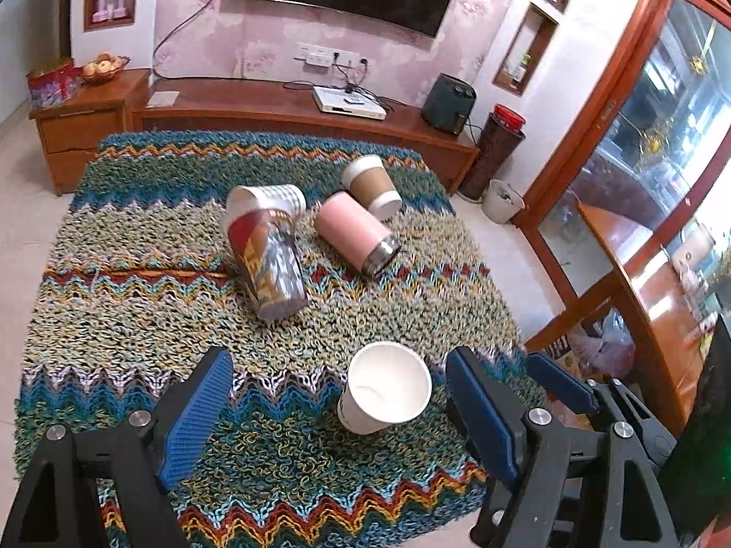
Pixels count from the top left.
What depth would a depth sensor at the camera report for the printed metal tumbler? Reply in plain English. The camera is 33.0 centimeters from the printed metal tumbler.
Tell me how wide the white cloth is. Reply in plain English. I can't answer that: there isn't a white cloth in the photo.
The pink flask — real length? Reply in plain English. 11.6 centimeters end to end.
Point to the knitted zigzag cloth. (135, 314)
